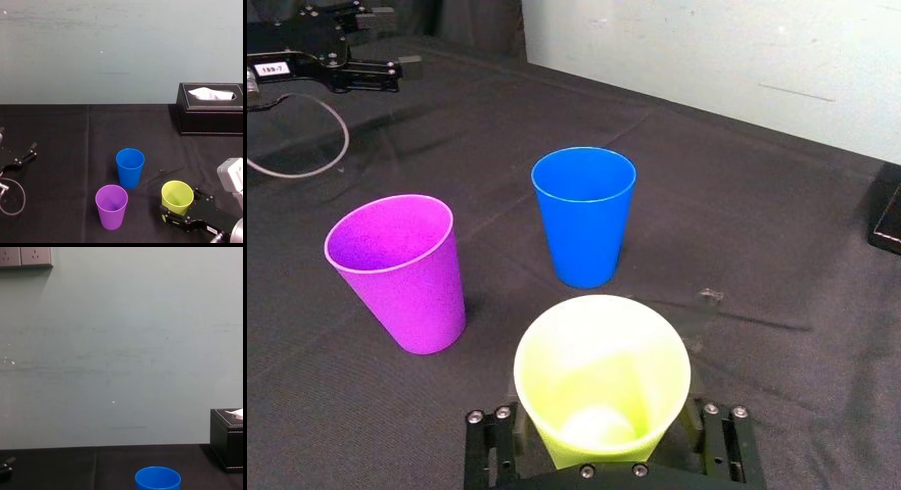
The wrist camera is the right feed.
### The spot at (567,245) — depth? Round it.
roughly 0.25 metres

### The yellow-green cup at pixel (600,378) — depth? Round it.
roughly 0.18 metres

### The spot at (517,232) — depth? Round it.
roughly 0.33 metres

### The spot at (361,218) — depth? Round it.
roughly 0.22 metres

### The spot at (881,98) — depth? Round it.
roughly 0.59 metres

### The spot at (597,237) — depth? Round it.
roughly 0.24 metres

